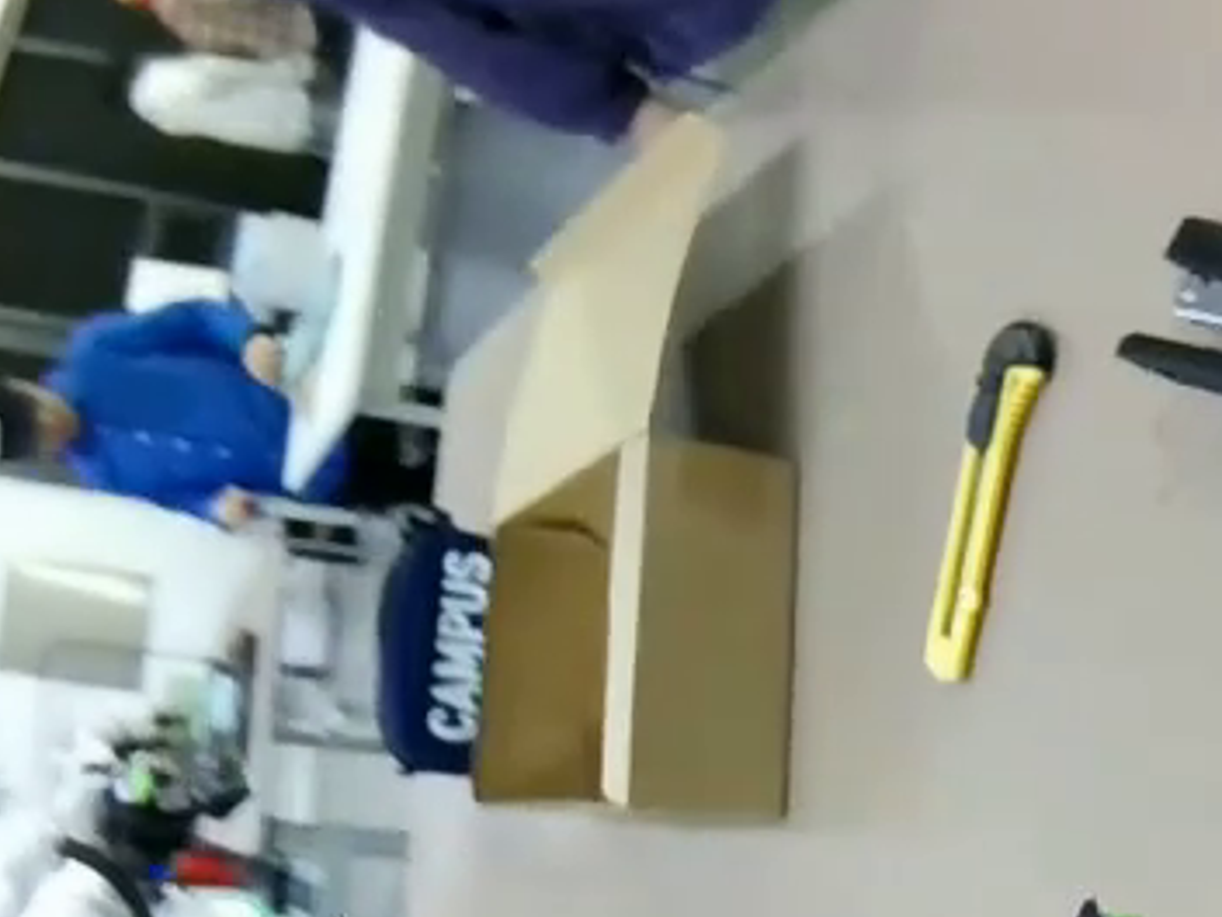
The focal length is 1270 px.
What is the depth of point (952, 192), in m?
0.55
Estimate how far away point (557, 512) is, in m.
0.79
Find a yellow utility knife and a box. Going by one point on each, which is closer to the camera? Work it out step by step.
Yellow utility knife: at (1018, 362), depth: about 48.4 cm
Box: at (640, 536), depth: about 59.8 cm
Compare the depths: 48.4 < 59.8
Closer: yellow utility knife
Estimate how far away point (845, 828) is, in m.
0.56
